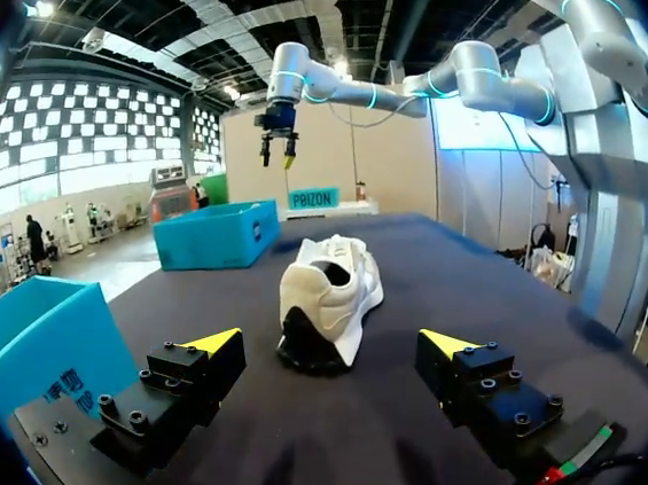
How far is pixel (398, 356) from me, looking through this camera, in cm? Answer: 25.3
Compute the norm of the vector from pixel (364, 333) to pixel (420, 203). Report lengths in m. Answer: 2.187
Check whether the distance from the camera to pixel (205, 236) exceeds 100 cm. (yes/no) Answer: no
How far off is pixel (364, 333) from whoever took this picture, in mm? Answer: 307
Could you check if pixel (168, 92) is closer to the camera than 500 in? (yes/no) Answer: yes
